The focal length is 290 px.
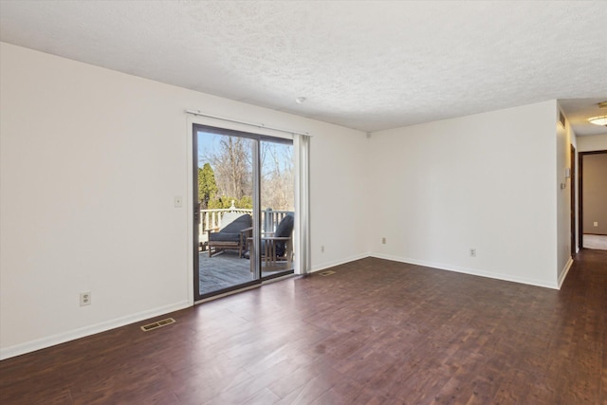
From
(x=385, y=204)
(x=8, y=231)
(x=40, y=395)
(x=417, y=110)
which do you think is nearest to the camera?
(x=40, y=395)

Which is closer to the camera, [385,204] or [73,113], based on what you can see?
[73,113]

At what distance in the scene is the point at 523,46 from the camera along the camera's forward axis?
7.77 feet

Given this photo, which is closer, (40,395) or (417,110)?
(40,395)

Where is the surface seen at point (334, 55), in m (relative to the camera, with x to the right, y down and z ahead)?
(0.26, -1.25, 2.51)

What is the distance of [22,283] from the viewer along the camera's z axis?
2.36 metres

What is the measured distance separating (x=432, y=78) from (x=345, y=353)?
274cm

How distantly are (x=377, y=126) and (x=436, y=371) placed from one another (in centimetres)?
413

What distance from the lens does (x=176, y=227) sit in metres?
3.25

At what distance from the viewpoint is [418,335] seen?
262 cm

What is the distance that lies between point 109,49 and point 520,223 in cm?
512

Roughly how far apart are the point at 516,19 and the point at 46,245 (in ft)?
13.0

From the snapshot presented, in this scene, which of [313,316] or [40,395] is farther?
[313,316]

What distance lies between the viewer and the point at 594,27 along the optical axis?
6.82 ft

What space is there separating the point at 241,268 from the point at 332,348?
2.36 m

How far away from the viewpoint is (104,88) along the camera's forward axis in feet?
9.07

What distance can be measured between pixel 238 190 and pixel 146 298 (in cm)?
167

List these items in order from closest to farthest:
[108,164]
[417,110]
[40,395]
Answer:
[40,395] < [108,164] < [417,110]

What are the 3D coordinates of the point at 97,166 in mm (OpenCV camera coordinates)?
(-1907, -333, 2727)

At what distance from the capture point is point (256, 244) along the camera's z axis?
4102mm

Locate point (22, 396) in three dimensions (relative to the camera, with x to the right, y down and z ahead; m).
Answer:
(-1.76, 1.21, 1.84)

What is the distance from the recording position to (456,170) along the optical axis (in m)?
4.69

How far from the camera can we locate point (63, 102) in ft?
8.36
